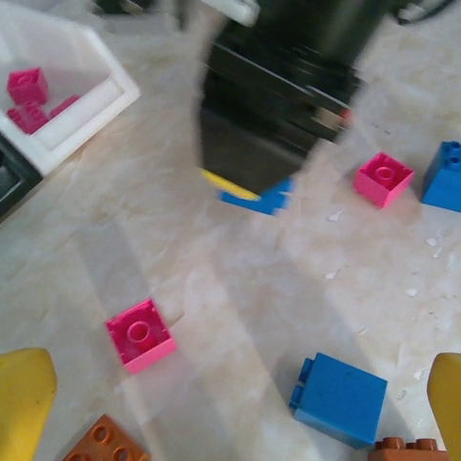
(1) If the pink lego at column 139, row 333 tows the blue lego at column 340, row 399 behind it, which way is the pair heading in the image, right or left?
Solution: left
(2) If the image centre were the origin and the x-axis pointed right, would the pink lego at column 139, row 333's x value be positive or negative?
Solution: negative
